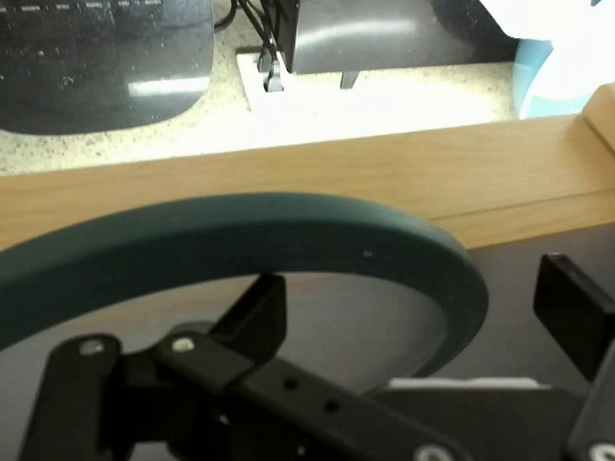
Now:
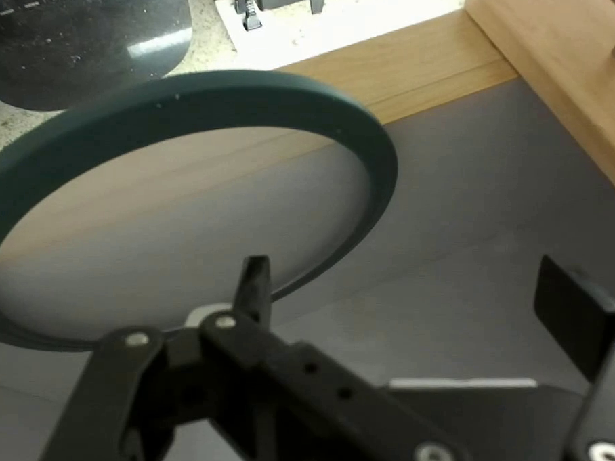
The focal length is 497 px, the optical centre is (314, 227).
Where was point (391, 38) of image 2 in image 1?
[490, 130]
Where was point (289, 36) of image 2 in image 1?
[313, 106]
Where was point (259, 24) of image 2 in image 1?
[281, 87]
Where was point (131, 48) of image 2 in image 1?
[135, 82]
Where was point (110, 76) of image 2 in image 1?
[103, 109]
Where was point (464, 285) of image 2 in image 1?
hidden
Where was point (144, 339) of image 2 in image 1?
on the gripper
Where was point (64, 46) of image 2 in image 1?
[58, 64]
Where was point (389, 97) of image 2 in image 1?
[490, 207]
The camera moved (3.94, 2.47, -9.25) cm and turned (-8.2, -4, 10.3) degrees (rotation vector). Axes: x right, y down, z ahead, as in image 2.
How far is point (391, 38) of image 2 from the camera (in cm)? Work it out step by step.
Match in image 1: (490, 130)
Lens distortion: small
Without the rotation = (490, 130) rotated by (8.2, 4, -10.3) degrees = (510, 14)
Parallax in x = 510 - 391 = 119 px
Pixels from centre = 510 - 314 = 196 px
Depth = (focal length * move right - pixels from centre * move ahead) / parallax = (497 * 3.94 - 196 * (-9.25)) / 119 = (1958.18 - (-1813)) / 119 = 3771.18 / 119 = 31.7 cm
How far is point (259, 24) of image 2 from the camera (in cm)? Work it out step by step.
Match in image 1: (281, 87)
Lens distortion: small
Without the rotation = (281, 87) rotated by (8.2, 4, -10.3) degrees = (283, 13)
Parallax in x = 283 - 259 = 24 px
Pixels from centre = 283 - 314 = -31 px
Depth = (focal length * move right - pixels from centre * move ahead) / parallax = (497 * 3.94 - (-31) * (-9.25)) / 24 = (1958.18 - 286.75) / 24 = 1671.43 / 24 = 69.6 cm
